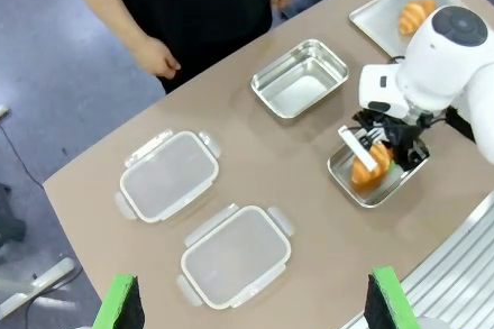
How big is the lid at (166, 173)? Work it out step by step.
Physical size ≈ 21.0 cm
Edge pixels: (127, 203), (211, 141)
Size in pixels = √((211 − 127)² + (203 − 141)²) = 104 px
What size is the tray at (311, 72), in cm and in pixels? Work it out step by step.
Physical size ≈ 18.1 cm
Edge pixels: (265, 103), (334, 54)
Size in pixels = √((334 − 265)² + (103 − 54)²) = 85 px
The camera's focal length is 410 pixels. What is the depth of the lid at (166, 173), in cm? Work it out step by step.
Distance from the camera = focal length × physical size ÷ size in pixels = 410 × 21.0 ÷ 104 = 82.8 cm
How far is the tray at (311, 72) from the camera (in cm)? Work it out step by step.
Distance from the camera = focal length × physical size ÷ size in pixels = 410 × 18.1 ÷ 85 = 87.3 cm
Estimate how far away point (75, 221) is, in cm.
78.0
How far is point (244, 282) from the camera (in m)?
0.722
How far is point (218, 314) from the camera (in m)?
0.704
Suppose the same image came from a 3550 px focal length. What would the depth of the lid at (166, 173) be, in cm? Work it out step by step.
Distance from the camera = focal length × physical size ÷ size in pixels = 3550 × 21.0 ÷ 104 = 716.8 cm
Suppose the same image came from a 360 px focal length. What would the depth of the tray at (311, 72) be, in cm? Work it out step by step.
Distance from the camera = focal length × physical size ÷ size in pixels = 360 × 18.1 ÷ 85 = 76.7 cm
